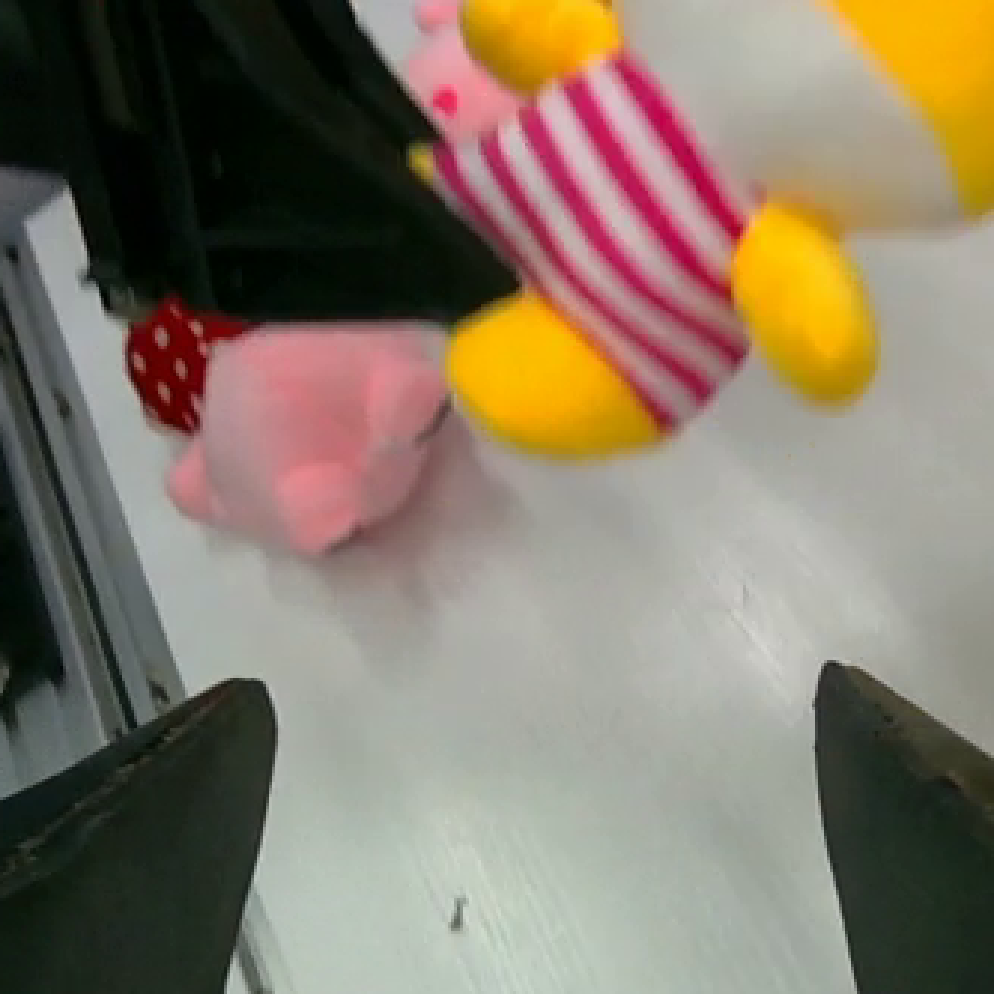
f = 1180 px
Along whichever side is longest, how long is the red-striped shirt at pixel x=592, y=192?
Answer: About 2.9 inches
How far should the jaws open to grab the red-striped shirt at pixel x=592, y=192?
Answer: About 1.9 inches
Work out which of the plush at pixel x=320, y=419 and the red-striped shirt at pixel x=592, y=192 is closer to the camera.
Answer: The red-striped shirt
